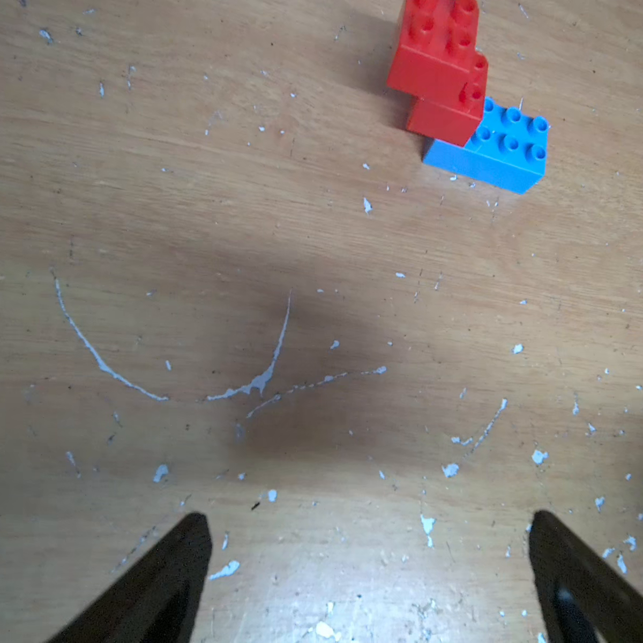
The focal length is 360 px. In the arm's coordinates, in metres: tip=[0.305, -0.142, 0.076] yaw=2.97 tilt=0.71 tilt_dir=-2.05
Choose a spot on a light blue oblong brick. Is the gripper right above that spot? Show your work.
Light blue oblong brick: pixel (497, 151)
Where the gripper would land: (320, 476)
Gap right in the image ≈ 0.086 m
Gap up in the image ≈ 0.152 m
Image right, in the arm's axes = (cos(yaw), sin(yaw)) = (cos(2.97), sin(2.97)) = (-0.985, 0.171)
Image up, in the arm's axes = (-sin(yaw), cos(yaw)) = (-0.171, -0.985)
Move = gap right * image right + gap up * image up = 0.086 * (-0.985, 0.171) + 0.152 * (-0.171, -0.985) = (-0.111, -0.135) m
Goal = tip + move = (0.305, -0.142) + (-0.111, -0.135) = (0.194, -0.277) m
Length of the move = sqrt((-0.111)^2 + (-0.135)^2) = 0.175 m
Lined up (within 0.02 m)? 0.175 >= 0.02, so no
